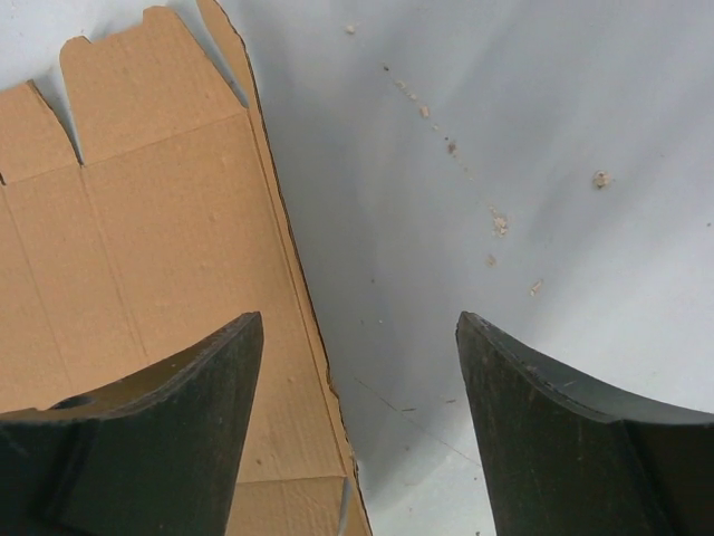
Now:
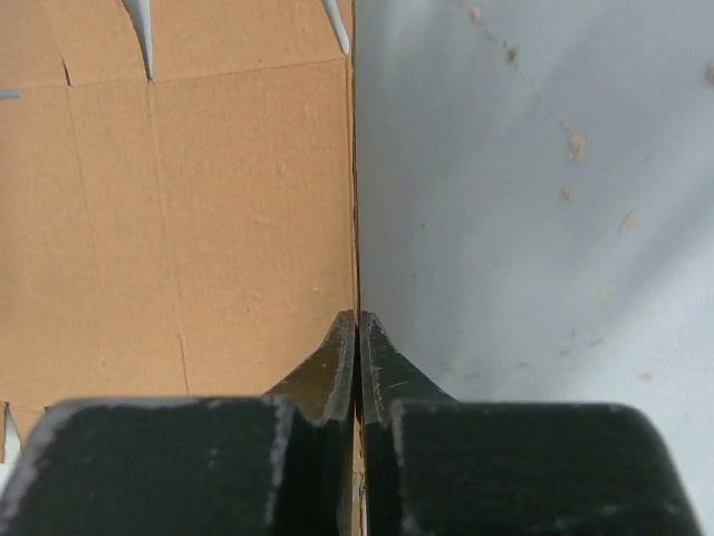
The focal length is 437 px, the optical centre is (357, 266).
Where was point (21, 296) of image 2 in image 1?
out of view
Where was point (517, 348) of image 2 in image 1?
[447, 388]
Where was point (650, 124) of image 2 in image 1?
[555, 213]
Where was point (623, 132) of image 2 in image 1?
[534, 217]
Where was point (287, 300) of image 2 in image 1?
hidden
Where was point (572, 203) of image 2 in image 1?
[495, 270]
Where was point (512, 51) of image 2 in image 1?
[452, 145]
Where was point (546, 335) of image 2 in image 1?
hidden
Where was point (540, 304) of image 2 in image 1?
hidden
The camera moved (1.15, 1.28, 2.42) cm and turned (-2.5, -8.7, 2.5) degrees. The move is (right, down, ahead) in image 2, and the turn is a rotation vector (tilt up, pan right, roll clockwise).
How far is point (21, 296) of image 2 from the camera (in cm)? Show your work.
Match in image 1: out of view, so can't triangulate
Depth ≈ 21.0 cm
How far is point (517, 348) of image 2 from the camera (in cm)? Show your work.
Match in image 1: (447, 388)
Lens distortion: small
Without the rotation = (447, 388) rotated by (2.5, 8.7, -2.5) degrees = (523, 367)
Disparity in y = 367 − 348 = 19 px
Pixels from centre = 367 − 266 = 101 px
Depth = (focal length × move down − pixels from centre × move ahead) ÷ disparity = (437 × 1.28 − 101 × 2.42) ÷ 19 = (559.36 − 244.42) ÷ 19 = 314.94 ÷ 19 = 16.6 cm
